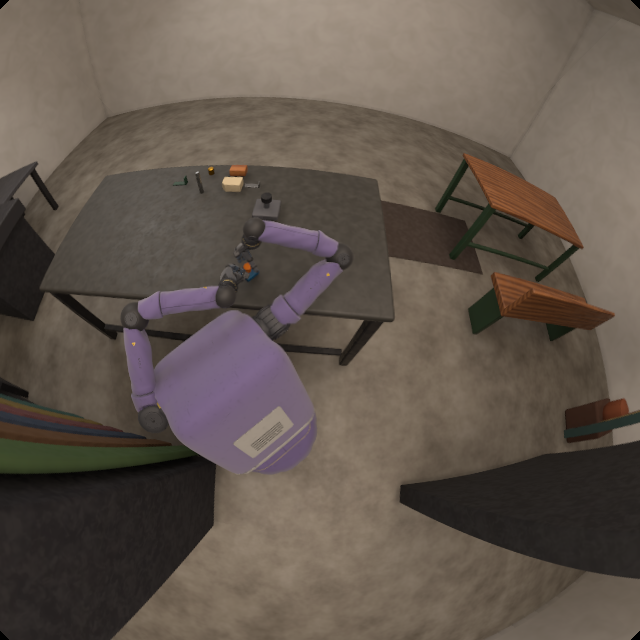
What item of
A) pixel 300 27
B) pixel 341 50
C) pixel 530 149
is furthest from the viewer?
pixel 530 149

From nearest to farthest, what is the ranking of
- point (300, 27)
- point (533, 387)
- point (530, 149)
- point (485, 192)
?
point (485, 192) → point (533, 387) → point (300, 27) → point (530, 149)

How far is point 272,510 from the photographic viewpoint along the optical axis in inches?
51.61

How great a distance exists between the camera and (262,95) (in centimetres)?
342.1

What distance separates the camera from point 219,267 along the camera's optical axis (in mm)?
1016

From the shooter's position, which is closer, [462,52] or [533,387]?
[533,387]

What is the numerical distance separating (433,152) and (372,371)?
3.42 metres

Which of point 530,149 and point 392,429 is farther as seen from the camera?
point 530,149

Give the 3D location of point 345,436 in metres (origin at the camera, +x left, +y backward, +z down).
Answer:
(-0.158, -1.556, 0.722)

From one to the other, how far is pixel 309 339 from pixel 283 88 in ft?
14.22

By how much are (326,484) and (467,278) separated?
2070mm

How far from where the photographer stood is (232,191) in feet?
3.94

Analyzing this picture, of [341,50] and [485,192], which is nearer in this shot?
[485,192]

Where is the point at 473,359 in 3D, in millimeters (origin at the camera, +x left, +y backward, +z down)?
(-1218, -1881, 313)

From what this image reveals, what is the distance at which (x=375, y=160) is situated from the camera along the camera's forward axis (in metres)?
2.81

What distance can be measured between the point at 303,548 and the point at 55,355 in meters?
2.36

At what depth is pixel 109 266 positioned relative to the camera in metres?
0.96

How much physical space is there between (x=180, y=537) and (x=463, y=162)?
10.592 ft

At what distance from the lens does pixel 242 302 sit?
96.6 cm

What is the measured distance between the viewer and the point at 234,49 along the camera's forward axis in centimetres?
254.5

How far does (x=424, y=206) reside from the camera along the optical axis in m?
2.55

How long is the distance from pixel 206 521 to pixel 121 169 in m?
3.78

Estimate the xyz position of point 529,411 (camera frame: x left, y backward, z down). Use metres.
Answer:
(-1.821, -1.746, 0.795)
